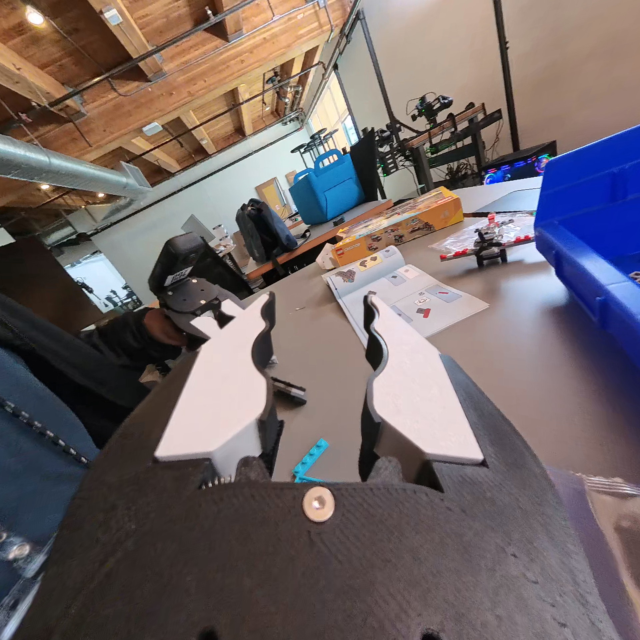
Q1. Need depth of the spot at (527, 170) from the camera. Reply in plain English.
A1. The camera is 6.7 feet from the spot at (527, 170).

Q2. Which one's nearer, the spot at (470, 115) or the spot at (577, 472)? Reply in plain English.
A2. The spot at (577, 472) is closer to the camera.

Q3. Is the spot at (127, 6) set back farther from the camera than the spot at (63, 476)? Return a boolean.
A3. True

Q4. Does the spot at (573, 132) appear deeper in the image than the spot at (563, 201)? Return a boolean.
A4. True

